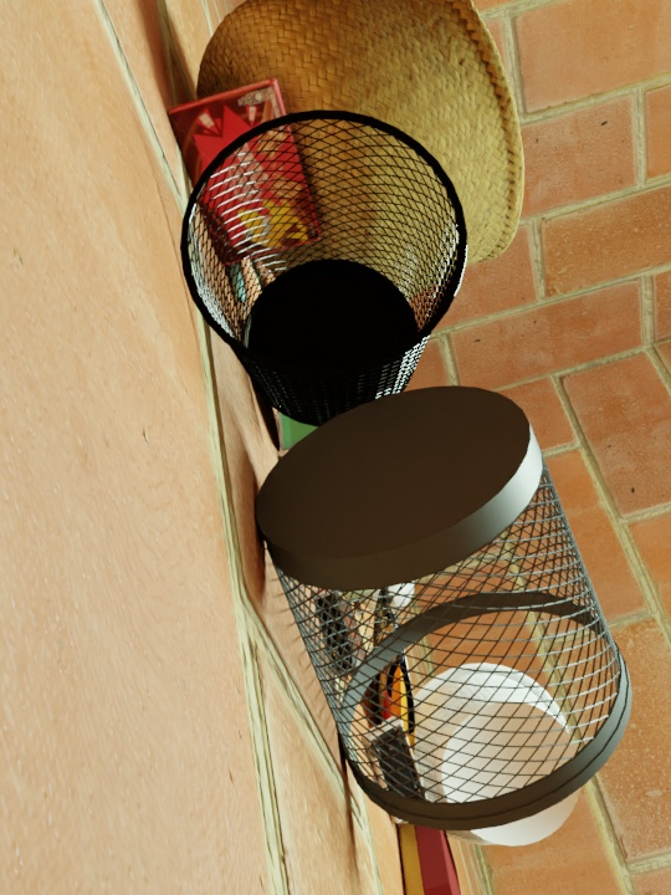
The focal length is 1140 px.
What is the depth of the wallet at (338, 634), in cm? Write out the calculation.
Edges: (327, 592), (350, 674)
Real size ≈ 7.4 cm
Apparent size = √((350 - 327)² + (674 - 592)²) = 85 px
Distance = focal length × real size / apparent size = 1140 × 7.4 / 85 = 99.2 cm
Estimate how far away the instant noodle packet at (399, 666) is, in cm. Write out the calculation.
Edges: (407, 582), (407, 746)
Real size ≈ 17.4 cm
Apparent size = 746 - 582 = 164 px
Distance = focal length × real size / apparent size = 1140 × 17.4 / 164 = 121.0 cm
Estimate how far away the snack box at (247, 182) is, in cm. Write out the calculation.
Edges: (223, 92), (274, 252)
Real size ≈ 13.7 cm
Apparent size = √((274 - 223)² + (252 - 92)²) = 168 px
Distance = focal length × real size / apparent size = 1140 × 13.7 / 168 = 93.0 cm
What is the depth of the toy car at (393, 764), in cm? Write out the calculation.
Edges: (391, 721), (414, 800)
Real size ≈ 7.5 cm
Apparent size = √((414 - 391)² + (800 - 721)²) = 82 px
Distance = focal length × real size / apparent size = 1140 × 7.5 / 82 = 104.3 cm
